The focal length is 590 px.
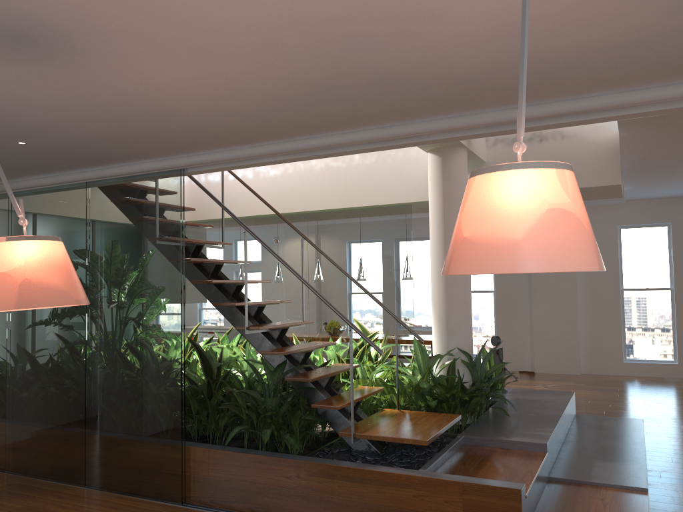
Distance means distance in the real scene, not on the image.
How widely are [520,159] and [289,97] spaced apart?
1677 mm

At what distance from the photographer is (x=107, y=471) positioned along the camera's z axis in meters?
4.28

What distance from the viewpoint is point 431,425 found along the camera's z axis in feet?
12.7

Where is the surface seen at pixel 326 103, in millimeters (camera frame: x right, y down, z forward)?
(-73, -748, 2892)

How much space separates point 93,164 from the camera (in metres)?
4.18

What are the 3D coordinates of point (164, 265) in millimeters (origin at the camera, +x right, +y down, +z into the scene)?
(-1232, 67, 4116)

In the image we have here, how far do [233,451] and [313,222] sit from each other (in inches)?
120

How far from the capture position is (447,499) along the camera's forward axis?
324 cm

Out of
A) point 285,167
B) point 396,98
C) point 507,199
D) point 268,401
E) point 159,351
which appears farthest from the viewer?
point 285,167

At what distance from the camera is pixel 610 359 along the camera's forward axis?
9.25 m

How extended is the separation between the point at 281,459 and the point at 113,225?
2.09m

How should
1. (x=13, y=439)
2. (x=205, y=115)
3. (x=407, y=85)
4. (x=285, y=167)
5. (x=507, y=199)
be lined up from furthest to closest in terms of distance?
(x=285, y=167) → (x=13, y=439) → (x=205, y=115) → (x=407, y=85) → (x=507, y=199)

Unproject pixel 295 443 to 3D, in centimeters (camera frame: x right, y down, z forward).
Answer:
(-29, 119, 374)

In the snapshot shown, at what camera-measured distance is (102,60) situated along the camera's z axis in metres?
2.31

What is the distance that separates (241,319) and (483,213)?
3.38m

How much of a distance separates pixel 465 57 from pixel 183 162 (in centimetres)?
223

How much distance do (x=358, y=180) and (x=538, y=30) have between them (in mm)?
3981

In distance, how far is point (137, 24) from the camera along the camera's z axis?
2001 mm

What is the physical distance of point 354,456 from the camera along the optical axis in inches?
154

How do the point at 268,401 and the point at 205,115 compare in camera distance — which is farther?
the point at 268,401

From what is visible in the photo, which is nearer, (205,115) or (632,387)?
(205,115)

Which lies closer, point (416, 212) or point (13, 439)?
point (13, 439)

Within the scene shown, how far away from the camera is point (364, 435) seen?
12.0ft
